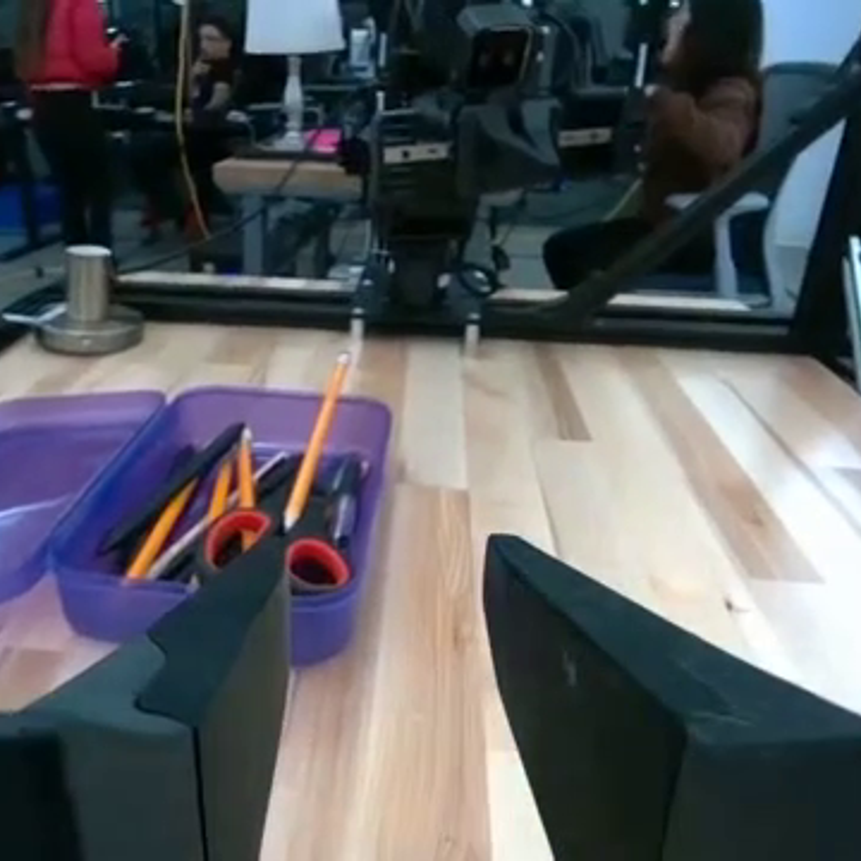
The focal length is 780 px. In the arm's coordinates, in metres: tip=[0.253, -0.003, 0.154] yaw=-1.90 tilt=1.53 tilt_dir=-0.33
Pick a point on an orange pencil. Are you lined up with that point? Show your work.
Orange pencil: at (304, 481)
Spot straight below the gripper: below the image
Offset right in the image ≈ -0.018 m
Offset up in the image ≈ 0.269 m
Image right, in the arm's axes = (cos(yaw), sin(yaw)) = (cos(-1.90), sin(-1.90)) = (-0.323, -0.946)
Image up, in the arm's axes = (-sin(yaw), cos(yaw)) = (0.946, -0.323)
Move = offset right * image right + offset up * image up = -0.018 * (-0.323, -0.946) + 0.269 * (0.946, -0.323) = (0.260, -0.070) m
New position = tip + move = (0.253, -0.003) + (0.260, -0.070) = (0.513, -0.073) m
Length of the move = sqrt(0.260^2 + (-0.070)^2) = 0.269 m
Lined up (within 0.02 m)? 0.269 >= 0.02, so no
